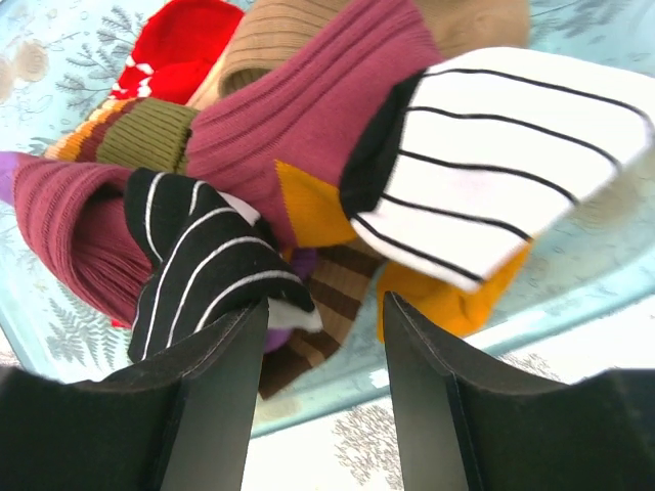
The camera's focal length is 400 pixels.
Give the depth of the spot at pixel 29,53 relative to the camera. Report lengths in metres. 0.292
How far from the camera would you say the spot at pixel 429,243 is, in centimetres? 12.5
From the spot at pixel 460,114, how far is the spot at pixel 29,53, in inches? 12.7
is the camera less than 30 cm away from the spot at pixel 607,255 yes
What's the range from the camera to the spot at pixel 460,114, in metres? 0.133
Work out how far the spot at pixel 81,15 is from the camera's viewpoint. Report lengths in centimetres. 27.9
